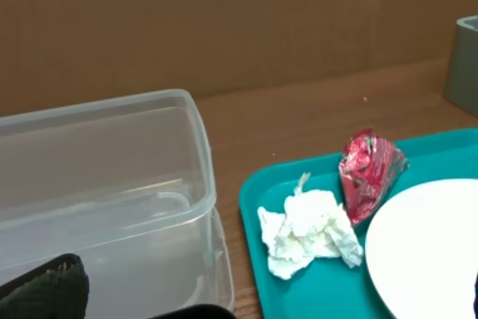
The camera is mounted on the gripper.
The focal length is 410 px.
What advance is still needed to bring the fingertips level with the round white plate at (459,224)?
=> roughly 19.7cm
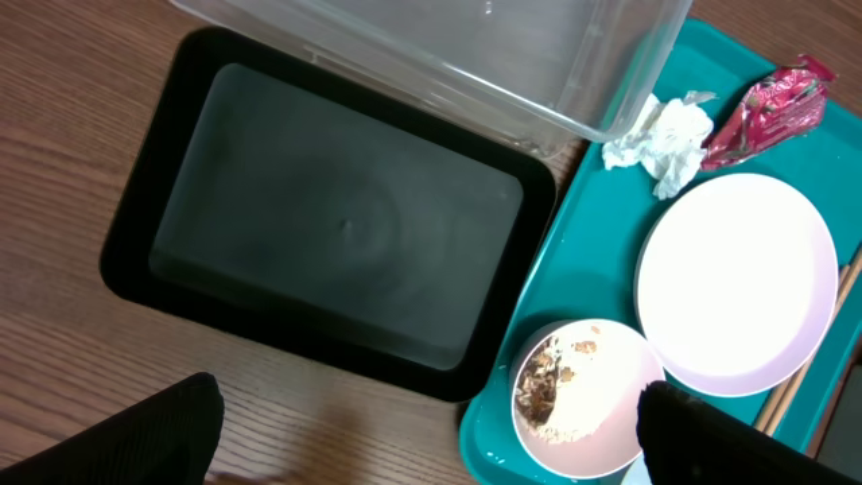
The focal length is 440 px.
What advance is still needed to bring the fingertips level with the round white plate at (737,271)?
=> roughly 25.7cm
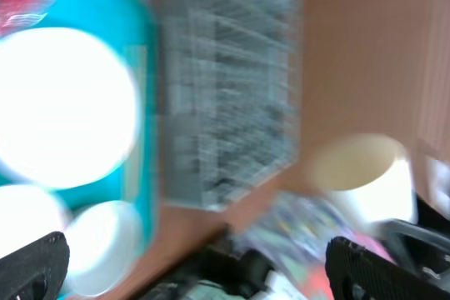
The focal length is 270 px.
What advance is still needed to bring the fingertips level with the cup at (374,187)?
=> roughly 18.7cm
